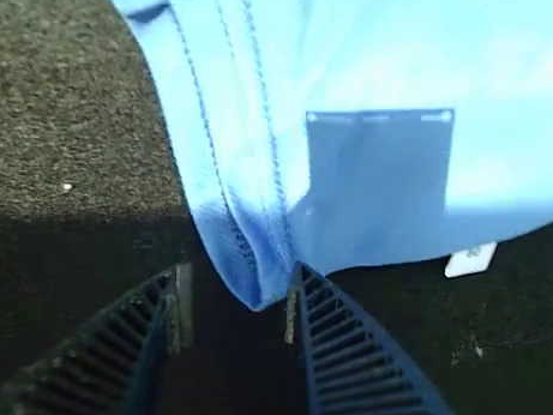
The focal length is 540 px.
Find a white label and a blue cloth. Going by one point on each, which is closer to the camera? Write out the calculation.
White label: at (470, 262), depth ≈ 17.4 cm
Blue cloth: at (396, 94), depth ≈ 13.6 cm
Comparison: 13.6 < 17.4
Answer: blue cloth
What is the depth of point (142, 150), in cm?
15.4
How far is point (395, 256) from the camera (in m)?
0.157
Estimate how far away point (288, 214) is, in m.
0.145
